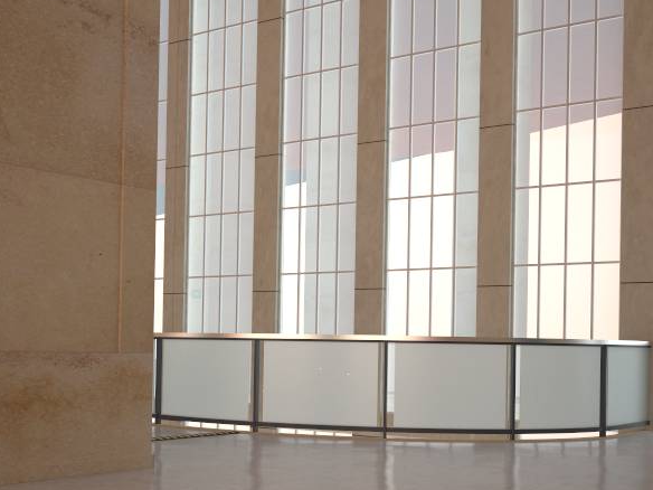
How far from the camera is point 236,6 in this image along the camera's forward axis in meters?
27.2

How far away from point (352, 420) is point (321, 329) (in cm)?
780

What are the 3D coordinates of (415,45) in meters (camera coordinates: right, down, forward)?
(2.08, -4.63, 23.55)

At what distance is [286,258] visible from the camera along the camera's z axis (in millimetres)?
25336

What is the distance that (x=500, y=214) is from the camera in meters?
21.6

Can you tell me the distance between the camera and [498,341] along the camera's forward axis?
16.6 metres

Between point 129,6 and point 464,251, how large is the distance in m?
11.5

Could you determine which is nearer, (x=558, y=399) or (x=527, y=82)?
(x=558, y=399)

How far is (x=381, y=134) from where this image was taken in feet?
77.8

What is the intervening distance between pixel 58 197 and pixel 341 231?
1323 cm

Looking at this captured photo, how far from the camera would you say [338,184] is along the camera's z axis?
24.5m

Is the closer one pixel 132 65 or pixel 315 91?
pixel 132 65

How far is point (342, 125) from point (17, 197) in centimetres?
1422

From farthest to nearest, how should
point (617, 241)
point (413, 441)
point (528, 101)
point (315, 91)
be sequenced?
point (315, 91) → point (528, 101) → point (617, 241) → point (413, 441)

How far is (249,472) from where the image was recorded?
12.0m

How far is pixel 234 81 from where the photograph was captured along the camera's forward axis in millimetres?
26996

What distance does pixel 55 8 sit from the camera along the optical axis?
38.5 ft

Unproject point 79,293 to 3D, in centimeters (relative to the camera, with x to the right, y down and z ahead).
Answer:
(-291, 58, 1175)

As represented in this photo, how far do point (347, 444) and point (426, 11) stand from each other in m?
11.8

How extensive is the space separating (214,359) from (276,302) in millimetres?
7354

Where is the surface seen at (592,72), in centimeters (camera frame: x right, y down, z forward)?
(552, -357, 2082)

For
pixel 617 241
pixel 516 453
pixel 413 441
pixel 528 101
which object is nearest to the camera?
pixel 516 453
